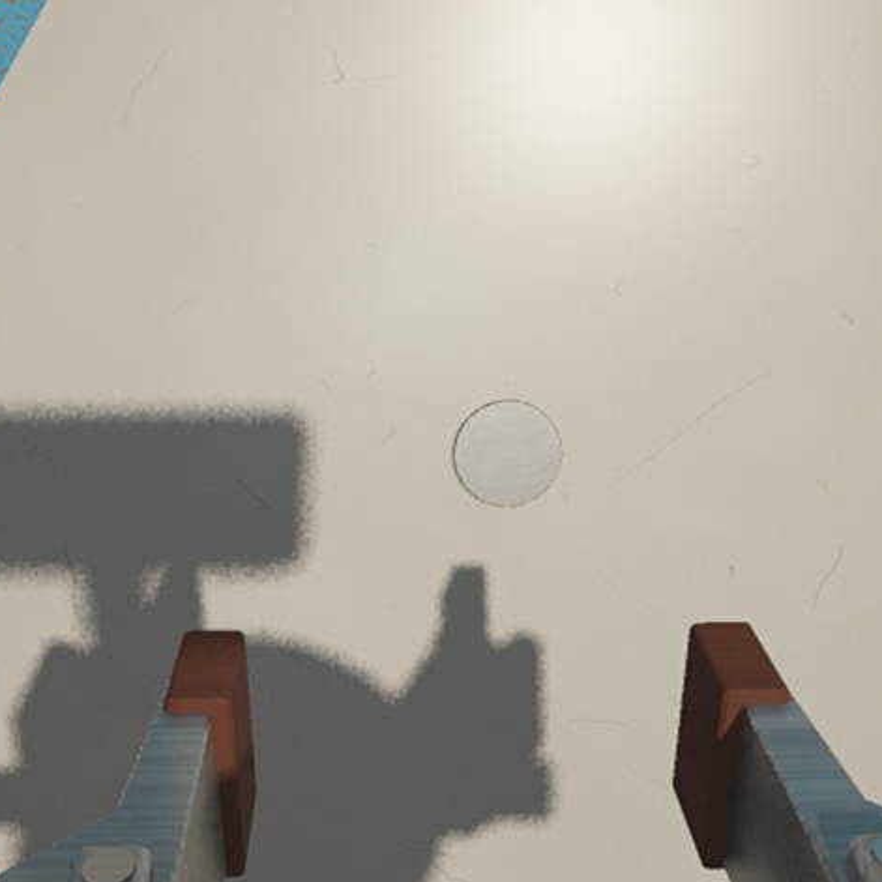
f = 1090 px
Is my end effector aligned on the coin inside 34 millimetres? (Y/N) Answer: Y
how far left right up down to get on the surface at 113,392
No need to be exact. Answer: 69 millimetres to the left, 1 millimetre up
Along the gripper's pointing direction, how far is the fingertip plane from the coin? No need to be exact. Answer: 109 millimetres
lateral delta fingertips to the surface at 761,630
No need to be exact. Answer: 78 millimetres to the right
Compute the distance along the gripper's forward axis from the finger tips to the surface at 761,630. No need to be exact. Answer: 101 millimetres
